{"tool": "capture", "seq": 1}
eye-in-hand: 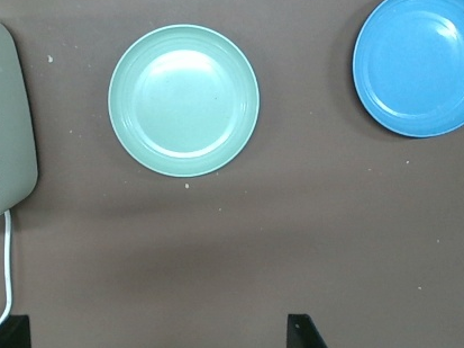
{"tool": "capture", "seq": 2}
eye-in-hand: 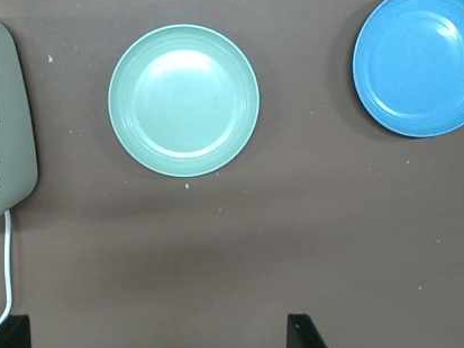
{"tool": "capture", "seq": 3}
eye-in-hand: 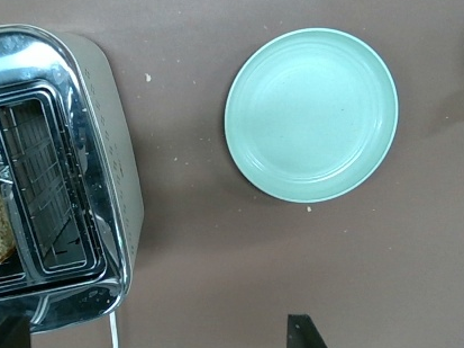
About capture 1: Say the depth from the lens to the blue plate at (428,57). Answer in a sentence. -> Judging by eye, the blue plate at (428,57) is 23 inches from the camera.
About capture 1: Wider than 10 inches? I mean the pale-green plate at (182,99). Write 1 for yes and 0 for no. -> 0
